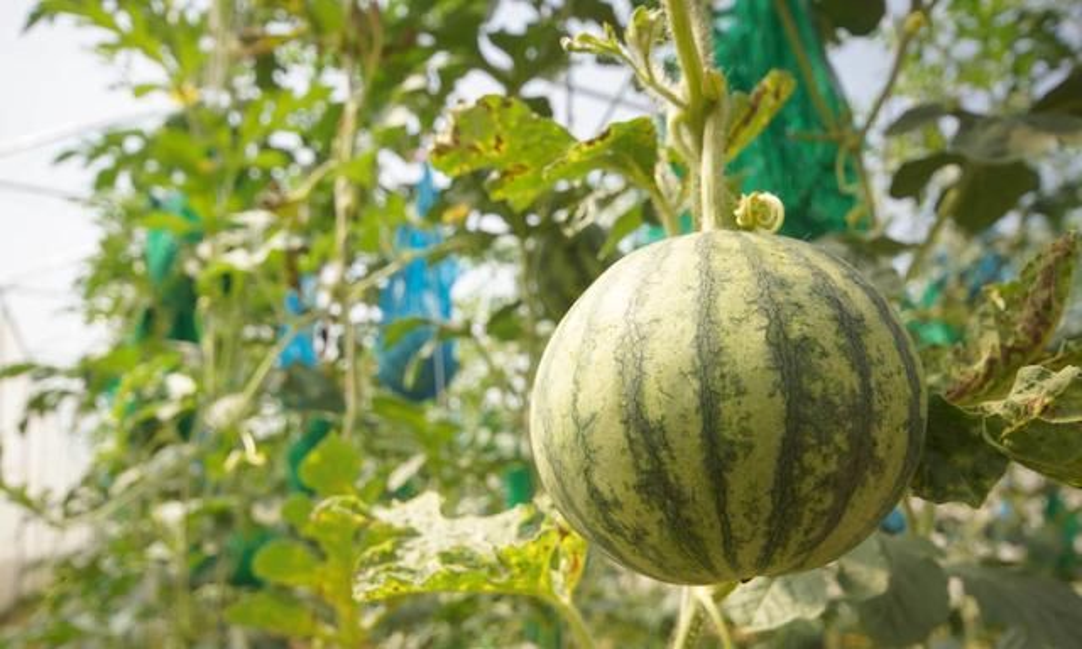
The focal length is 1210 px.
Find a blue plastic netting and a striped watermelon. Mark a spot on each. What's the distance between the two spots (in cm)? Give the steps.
Blue plastic netting: pixel (418, 301), depth ≈ 155.2 cm
Striped watermelon: pixel (729, 408), depth ≈ 49.3 cm
Gap in the image plane ≈ 24.2 cm
Depth gap = 155.2 − 49.3 = 105.9 cm
Distance = √(gap in the image plane² + depth gap²) = √(24.2² + 105.9²) = 108.6 cm
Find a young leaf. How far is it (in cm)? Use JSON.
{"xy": [469, 553], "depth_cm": 67.0}
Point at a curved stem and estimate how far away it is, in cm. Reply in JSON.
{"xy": [714, 174], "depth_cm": 58.0}
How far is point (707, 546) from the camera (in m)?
0.511
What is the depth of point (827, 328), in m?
0.509
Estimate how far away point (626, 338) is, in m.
0.519
